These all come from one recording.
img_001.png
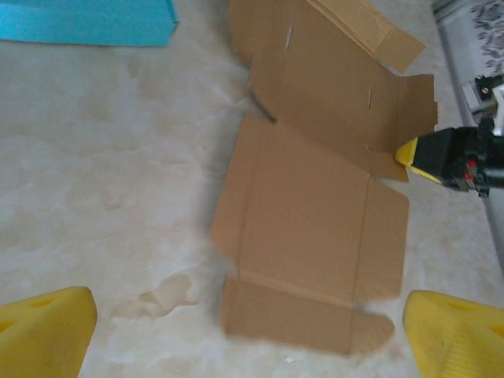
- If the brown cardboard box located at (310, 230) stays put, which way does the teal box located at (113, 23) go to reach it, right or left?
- right
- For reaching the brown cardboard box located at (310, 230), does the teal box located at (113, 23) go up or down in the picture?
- down
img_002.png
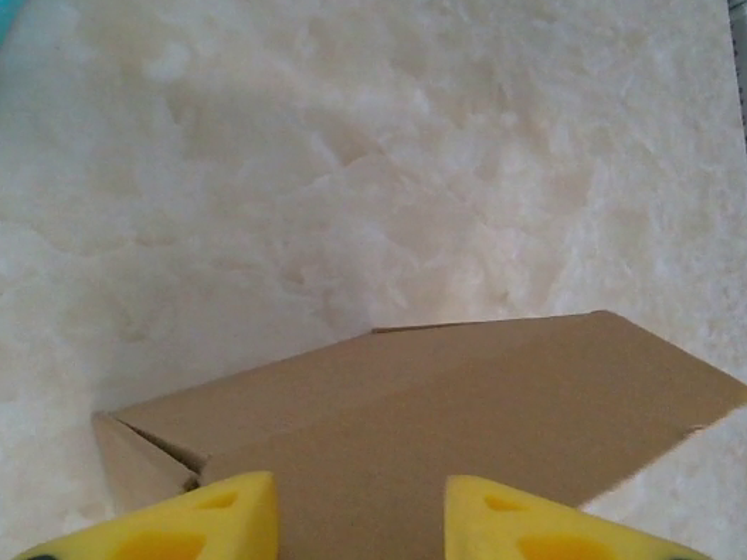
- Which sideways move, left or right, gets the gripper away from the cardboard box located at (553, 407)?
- left
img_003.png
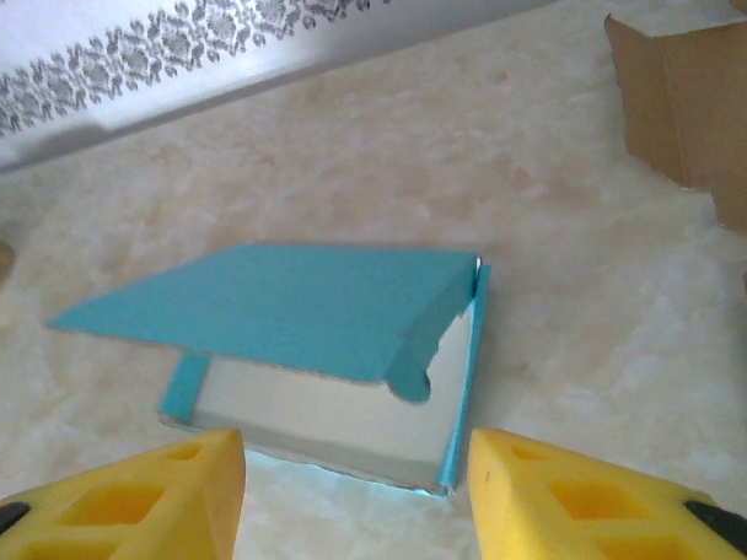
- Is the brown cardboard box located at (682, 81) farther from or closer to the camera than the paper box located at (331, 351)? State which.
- farther
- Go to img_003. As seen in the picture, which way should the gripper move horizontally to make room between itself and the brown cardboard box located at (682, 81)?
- left
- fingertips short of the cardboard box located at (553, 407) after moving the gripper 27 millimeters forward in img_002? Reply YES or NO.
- YES
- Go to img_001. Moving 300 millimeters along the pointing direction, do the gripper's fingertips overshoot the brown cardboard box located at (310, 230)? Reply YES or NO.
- YES
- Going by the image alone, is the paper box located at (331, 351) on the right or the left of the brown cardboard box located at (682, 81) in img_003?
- left
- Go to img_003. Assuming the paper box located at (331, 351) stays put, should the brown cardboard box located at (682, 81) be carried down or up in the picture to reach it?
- down
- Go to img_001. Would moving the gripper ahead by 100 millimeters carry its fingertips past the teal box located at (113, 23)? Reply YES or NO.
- NO
